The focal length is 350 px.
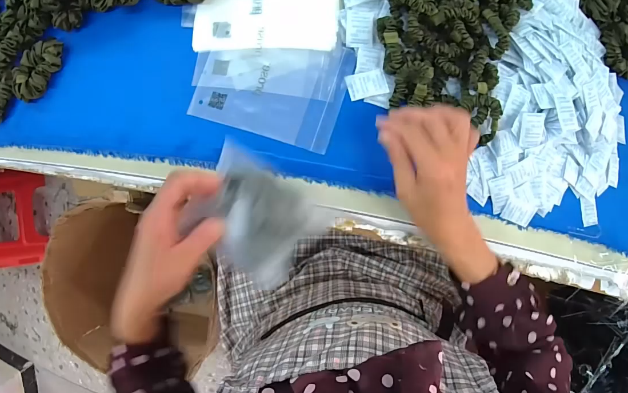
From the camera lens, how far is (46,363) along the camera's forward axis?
107.8 centimetres

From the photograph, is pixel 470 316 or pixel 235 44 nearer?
pixel 470 316

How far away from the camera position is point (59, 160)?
41.6 centimetres

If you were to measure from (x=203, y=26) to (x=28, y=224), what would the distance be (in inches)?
50.22

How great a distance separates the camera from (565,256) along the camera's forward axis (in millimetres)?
406

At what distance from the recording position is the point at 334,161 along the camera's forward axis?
41.3cm

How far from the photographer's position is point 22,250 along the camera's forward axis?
0.975 meters

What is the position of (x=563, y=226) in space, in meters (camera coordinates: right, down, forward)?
(0.357, 0.030, 0.406)

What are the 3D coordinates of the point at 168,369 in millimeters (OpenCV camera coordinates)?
(-160, 187, 328)

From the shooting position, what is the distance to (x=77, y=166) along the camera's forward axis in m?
0.415

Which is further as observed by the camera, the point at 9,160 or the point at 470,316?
the point at 9,160

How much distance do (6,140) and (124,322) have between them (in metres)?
0.422

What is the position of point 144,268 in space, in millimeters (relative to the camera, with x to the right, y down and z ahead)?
(-156, 63, 292)

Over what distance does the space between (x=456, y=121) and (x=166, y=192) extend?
10.84 inches

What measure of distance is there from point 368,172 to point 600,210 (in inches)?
14.71

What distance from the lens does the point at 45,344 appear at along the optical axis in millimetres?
1092

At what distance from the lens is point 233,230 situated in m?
0.332

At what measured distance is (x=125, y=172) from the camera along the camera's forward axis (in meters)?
0.415

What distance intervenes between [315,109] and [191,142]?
0.158 metres

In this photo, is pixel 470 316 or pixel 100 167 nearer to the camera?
pixel 470 316

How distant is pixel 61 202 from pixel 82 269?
1.717 ft
